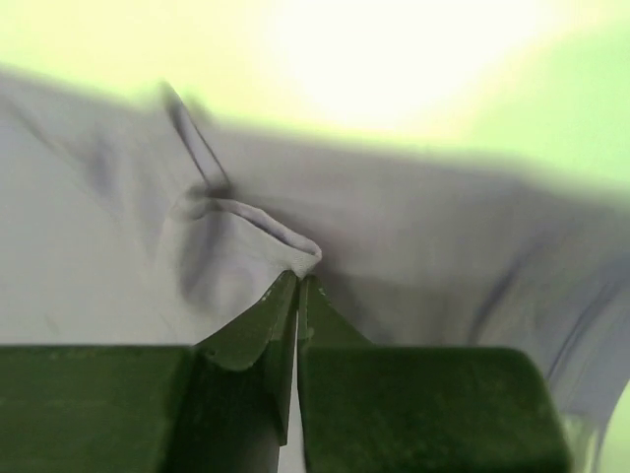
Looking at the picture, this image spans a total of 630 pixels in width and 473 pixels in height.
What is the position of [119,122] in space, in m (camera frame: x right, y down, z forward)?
(-0.104, -0.064, 0.203)

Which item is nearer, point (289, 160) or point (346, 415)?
point (346, 415)

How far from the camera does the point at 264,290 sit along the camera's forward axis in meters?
0.19

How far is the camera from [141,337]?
0.800 feet

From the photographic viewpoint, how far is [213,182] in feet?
0.63

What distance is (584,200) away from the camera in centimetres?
14.3

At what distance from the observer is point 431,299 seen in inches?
6.69

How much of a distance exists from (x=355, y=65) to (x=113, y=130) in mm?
134

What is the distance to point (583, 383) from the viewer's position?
15.5 cm

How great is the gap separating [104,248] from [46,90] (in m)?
0.10

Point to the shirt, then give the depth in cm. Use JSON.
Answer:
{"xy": [99, 267], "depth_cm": 24.0}

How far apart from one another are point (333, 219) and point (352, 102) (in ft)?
0.17

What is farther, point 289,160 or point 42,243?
point 42,243

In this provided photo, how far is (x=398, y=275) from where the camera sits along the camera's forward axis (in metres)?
0.17

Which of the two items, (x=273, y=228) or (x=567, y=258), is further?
(x=273, y=228)

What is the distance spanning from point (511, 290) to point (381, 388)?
0.471 ft

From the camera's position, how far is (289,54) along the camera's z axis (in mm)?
169

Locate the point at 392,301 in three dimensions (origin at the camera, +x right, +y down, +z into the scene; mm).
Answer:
(35, 27, 177)
